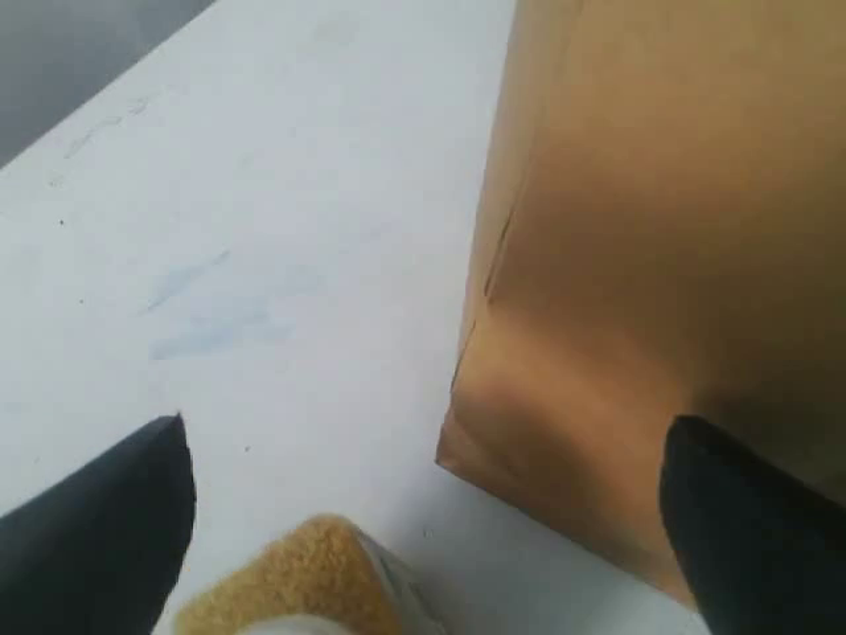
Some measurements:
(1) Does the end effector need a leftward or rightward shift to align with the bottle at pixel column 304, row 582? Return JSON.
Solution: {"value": "left"}
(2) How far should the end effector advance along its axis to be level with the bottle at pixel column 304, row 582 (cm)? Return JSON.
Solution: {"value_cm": 2.4}
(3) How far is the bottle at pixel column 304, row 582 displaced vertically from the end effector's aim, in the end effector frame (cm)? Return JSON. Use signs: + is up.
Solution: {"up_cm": -5.2}
